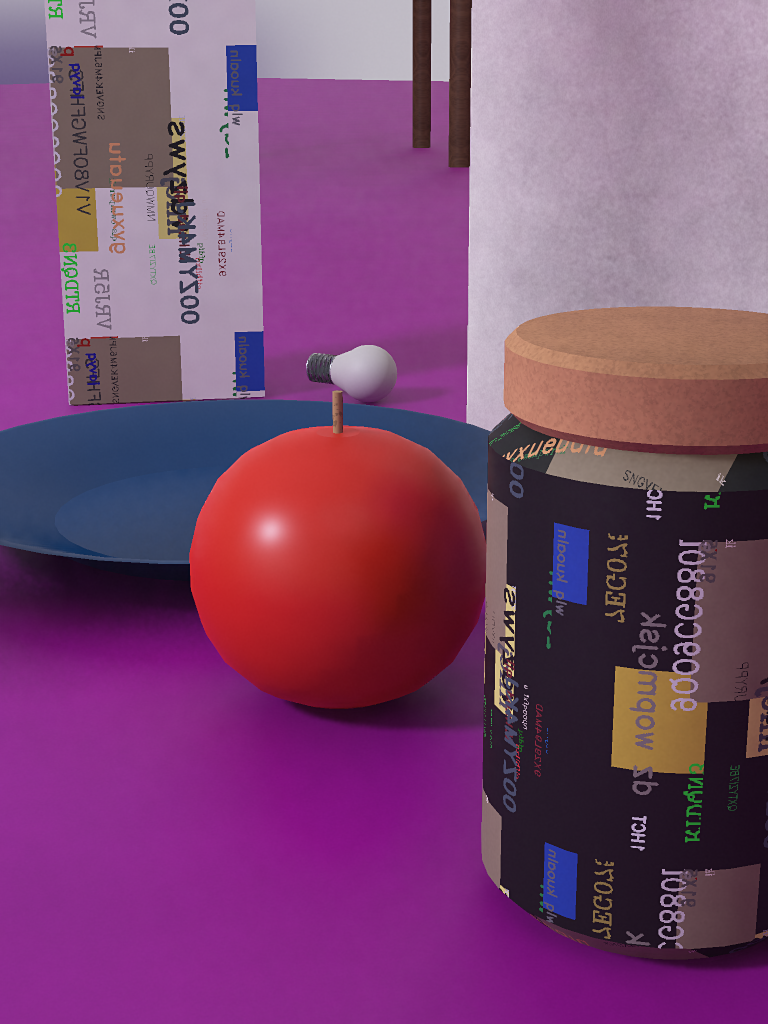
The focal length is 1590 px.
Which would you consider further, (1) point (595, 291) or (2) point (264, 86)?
(2) point (264, 86)

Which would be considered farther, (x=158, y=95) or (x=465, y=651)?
(x=158, y=95)

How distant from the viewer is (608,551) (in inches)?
10.43

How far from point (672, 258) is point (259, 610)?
0.855 feet

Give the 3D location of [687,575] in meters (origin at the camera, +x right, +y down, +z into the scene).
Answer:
(0.050, 0.010, 0.262)

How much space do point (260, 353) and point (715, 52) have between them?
0.908 ft

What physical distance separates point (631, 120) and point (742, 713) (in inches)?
13.67

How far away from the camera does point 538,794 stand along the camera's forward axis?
28.6 centimetres

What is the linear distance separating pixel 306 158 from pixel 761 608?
2.01m

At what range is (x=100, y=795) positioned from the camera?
35.3cm

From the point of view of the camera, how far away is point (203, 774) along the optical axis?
1.192 feet

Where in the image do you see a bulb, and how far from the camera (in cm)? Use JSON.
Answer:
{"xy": [356, 372], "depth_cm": 71.8}

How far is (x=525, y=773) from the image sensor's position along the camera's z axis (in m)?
0.29

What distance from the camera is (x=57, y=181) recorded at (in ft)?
2.29

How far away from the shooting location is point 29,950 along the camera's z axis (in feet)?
0.96

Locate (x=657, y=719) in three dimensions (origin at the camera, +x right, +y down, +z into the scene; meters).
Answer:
(0.047, 0.035, 0.270)

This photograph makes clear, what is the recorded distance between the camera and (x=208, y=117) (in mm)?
701

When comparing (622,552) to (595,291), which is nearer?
(622,552)
